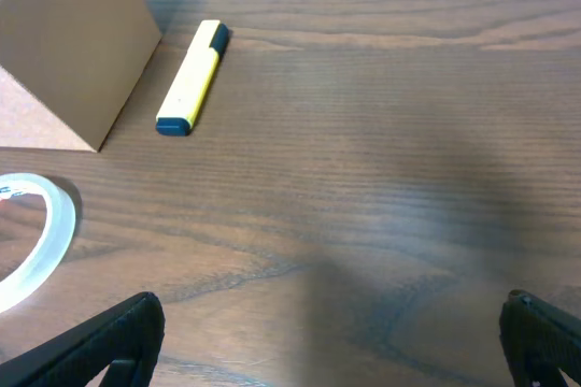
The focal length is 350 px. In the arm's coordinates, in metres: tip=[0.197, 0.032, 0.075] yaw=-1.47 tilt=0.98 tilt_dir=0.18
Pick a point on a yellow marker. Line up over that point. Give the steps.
Yellow marker: pixel (179, 109)
Spot straight below the gripper: (348, 357)
Error right in the picture ≈ -0.118 m
Error up in the picture ≈ 0.160 m
Picture right, in the arm's axes = (cos(yaw), sin(yaw)) = (cos(-1.47), sin(-1.47)) = (0.101, -0.995)
Picture up, in the arm's axes = (-sin(yaw), cos(yaw)) = (0.995, 0.101)
Move = error right * picture right + error up * picture up = -0.118 * (0.101, -0.995) + 0.160 * (0.995, 0.101) = (0.147, 0.134) m
New position = tip + move = (0.197, 0.032) + (0.147, 0.134) = (0.344, 0.166) m
Length of the move = sqrt(0.147^2 + 0.134^2) = 0.199 m
Already lined up (within 0.02 m)? 0.199 >= 0.02, so no
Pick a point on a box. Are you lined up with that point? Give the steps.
Box: pixel (71, 46)
Spot straight below the gripper: (348, 357)
Error right in the picture ≈ -0.162 m
Error up in the picture ≈ 0.164 m
Picture right, in the arm's axes = (cos(yaw), sin(yaw)) = (cos(-1.47), sin(-1.47)) = (0.101, -0.995)
Picture up, in the arm's axes = (-sin(yaw), cos(yaw)) = (0.995, 0.101)
Move = error right * picture right + error up * picture up = -0.162 * (0.101, -0.995) + 0.164 * (0.995, 0.101) = (0.147, 0.178) m
New position = tip + move = (0.197, 0.032) + (0.147, 0.178) = (0.344, 0.210) m
Length of the move = sqrt(0.147^2 + 0.178^2) = 0.231 m
Lined up (within 0.02 m)? 0.231 >= 0.02, so no
